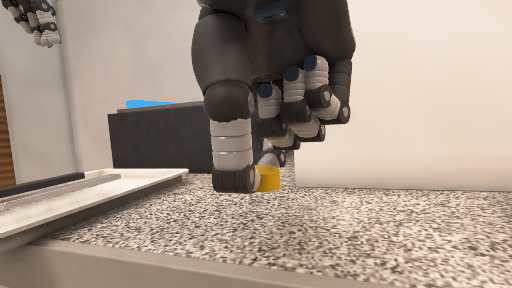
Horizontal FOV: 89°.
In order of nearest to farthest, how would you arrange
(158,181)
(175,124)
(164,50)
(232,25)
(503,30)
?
(232,25) → (503,30) → (158,181) → (175,124) → (164,50)

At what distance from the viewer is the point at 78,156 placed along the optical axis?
144.4 cm

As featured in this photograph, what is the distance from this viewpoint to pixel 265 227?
9.71 inches

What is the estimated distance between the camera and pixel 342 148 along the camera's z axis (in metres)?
0.356

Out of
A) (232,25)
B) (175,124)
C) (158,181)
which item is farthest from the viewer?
(175,124)

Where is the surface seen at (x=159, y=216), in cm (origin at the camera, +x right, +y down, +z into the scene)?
(-10.9, 8.2, 29.7)

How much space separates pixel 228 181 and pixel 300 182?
0.750 feet

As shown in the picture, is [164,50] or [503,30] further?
[164,50]

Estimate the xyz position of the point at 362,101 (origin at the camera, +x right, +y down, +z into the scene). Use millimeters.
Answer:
(138, -55, 341)

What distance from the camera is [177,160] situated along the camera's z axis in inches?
21.98

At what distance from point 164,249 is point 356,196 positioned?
226 mm

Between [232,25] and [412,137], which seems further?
[412,137]

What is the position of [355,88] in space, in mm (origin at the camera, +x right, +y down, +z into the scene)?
(130, -72, 343)

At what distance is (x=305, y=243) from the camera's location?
0.210 m

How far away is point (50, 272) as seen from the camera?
237 mm

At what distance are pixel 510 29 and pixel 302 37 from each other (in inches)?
10.23

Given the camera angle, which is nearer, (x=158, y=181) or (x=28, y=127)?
(x=158, y=181)

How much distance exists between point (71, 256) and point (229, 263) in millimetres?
144

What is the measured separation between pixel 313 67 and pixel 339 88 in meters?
0.035

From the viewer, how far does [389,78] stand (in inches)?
12.92

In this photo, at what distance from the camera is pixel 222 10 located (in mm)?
175

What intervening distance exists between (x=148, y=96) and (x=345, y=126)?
110.8cm

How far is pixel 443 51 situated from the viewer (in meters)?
0.306
